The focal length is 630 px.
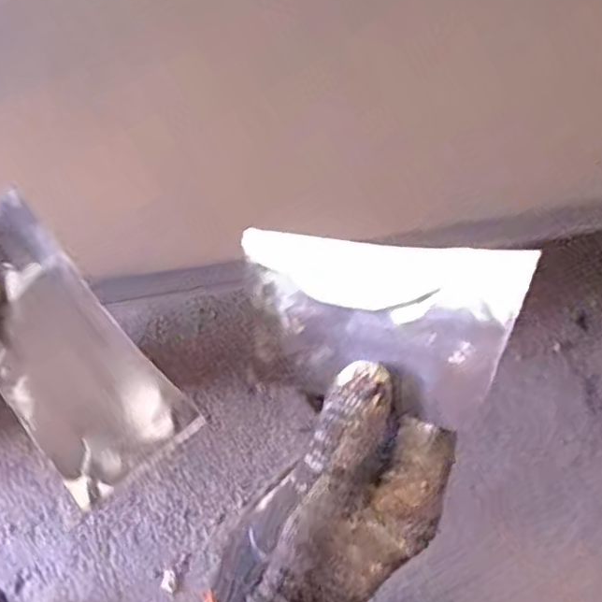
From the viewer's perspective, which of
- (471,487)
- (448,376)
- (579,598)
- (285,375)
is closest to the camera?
(448,376)

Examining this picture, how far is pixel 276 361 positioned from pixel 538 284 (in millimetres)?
1098

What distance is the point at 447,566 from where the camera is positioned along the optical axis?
1157 mm

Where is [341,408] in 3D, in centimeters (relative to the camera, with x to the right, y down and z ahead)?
(1.6, 4.3, 25.0)

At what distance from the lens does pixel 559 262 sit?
4.154 ft

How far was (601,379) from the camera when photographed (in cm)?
122.4

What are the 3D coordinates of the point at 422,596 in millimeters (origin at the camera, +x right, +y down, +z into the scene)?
(223, 539, 1149)

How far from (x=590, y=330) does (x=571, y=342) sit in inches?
1.72

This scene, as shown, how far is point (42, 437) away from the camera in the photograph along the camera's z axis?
288mm

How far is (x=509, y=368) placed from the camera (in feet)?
4.195

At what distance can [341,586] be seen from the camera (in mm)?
245

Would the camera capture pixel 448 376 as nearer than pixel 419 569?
Yes

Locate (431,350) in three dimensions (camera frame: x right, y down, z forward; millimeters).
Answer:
(50, 19, 242)

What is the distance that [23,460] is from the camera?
1.231 metres

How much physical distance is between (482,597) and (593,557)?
0.689 feet

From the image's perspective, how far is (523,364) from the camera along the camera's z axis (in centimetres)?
127.2

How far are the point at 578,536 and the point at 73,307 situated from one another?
44.14 inches

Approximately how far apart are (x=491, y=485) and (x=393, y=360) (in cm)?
106.4

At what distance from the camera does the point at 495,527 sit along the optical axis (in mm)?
1153

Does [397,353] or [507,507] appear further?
[507,507]

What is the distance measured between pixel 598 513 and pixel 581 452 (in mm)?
111

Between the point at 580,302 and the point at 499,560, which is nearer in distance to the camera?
the point at 499,560

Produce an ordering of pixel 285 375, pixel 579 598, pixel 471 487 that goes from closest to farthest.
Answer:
pixel 285 375 < pixel 579 598 < pixel 471 487
